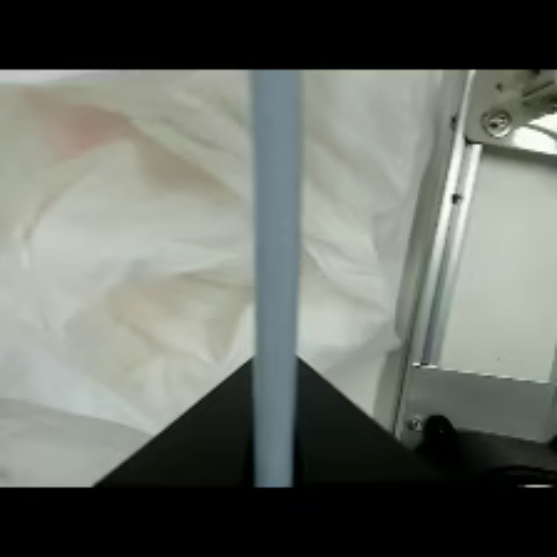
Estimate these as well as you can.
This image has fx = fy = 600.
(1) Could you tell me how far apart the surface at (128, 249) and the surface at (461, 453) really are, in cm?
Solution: 24.9
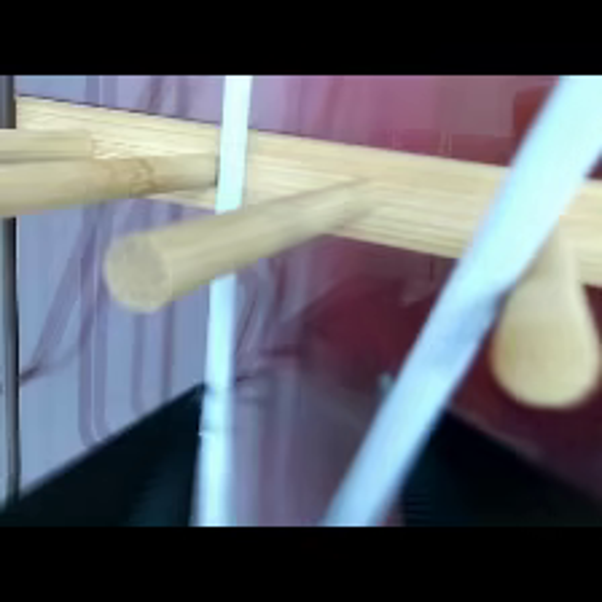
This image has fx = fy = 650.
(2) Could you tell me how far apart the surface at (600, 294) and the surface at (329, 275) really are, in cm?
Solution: 5.8
